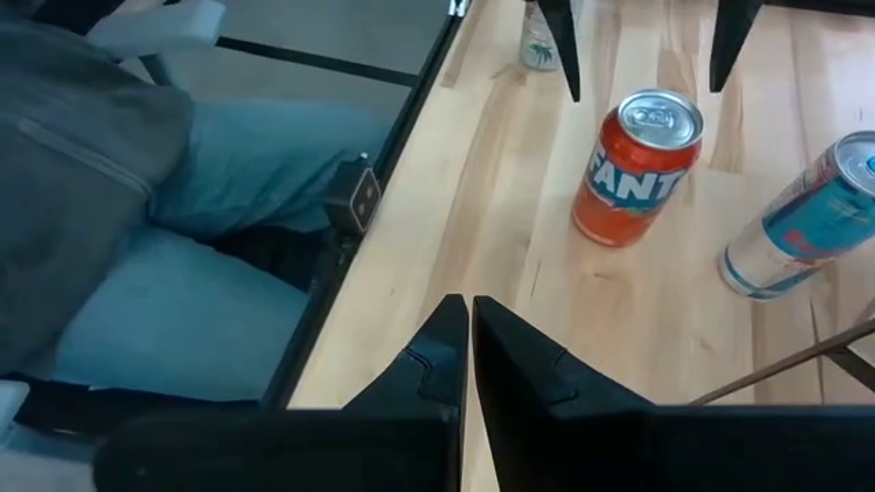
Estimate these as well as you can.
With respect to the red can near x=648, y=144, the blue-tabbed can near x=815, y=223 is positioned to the right in the frame.
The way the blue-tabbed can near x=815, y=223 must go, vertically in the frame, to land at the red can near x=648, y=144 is up.
